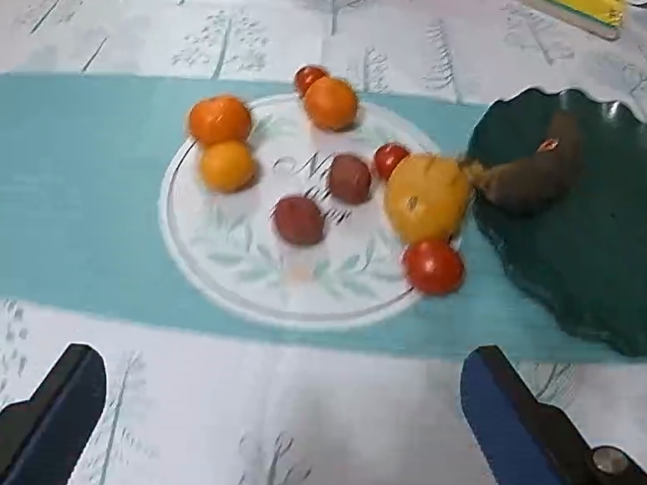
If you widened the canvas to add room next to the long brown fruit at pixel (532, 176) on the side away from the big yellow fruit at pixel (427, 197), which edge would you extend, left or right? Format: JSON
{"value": "right"}

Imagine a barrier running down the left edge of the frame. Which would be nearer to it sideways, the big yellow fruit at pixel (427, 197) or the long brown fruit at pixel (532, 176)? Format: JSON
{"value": "the big yellow fruit"}

